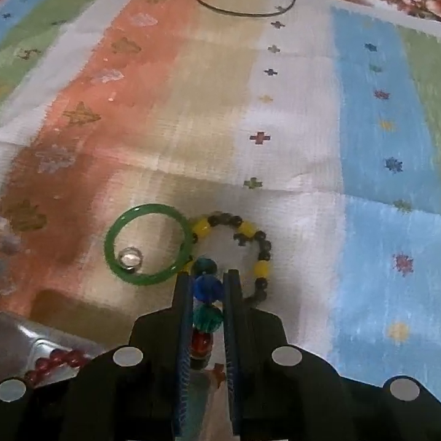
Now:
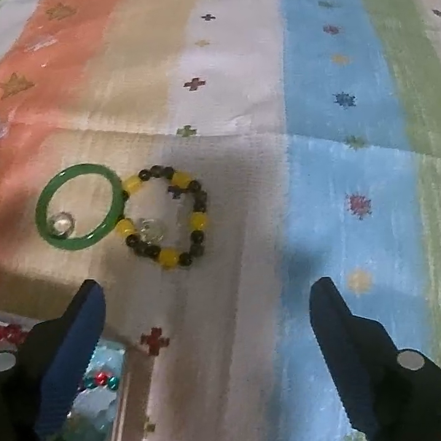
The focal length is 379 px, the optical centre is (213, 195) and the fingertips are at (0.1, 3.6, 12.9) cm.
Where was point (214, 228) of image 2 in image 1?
[276, 276]
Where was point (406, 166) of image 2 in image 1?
out of view
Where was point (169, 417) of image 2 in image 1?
out of view
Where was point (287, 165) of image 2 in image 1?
[344, 224]
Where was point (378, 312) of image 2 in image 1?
[413, 359]
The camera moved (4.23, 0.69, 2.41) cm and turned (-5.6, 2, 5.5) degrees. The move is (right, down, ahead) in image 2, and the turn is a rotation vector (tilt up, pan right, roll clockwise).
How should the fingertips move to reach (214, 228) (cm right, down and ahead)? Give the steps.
Match in image 1: (276, 276)
Lens distortion: small
With the camera's turn undone = (276, 276) rotated by (5.6, -2, -5.5) degrees = (267, 232)
Disparity in x = 267 - 214 = 53 px
Pixels from centre = 267 - 213 = 54 px
Depth = (focal length * move right - pixels from centre * move ahead) / disparity = (379 * 4.23 - 54 * 2.41) / 53 = (1603.17 - 130.14) / 53 = 1473.03 / 53 = 27.8 cm
Right of the camera = (x - centre x) * depth / focal length = (214 - 213) * 27.8 / 379 = 0.1 cm
Down from the camera = (y - centre y) * depth / focal length = (228 - 195) * 27.8 / 379 = 2.4 cm
From the fingertips = (right, down, depth) - fingertips = (0.1, 2.4, 27.8) - (0.1, 3.6, 12.9) = (0.0, -1.2, 14.9) cm
Is that point where the fingertips would close? no
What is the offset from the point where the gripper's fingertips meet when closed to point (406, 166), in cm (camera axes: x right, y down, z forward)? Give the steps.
Match in image 1: out of view, so can't triangulate
Depth by eye: about 29.3 cm
Right of the camera: about 16.5 cm
Down from the camera: about -2.5 cm
From the fingertips = (right, down, depth) - fingertips = (16.5, -2.5, 29.3) - (0.1, 3.6, 12.9) = (16.4, -6.1, 16.4) cm
Is that point where the fingertips would close? no
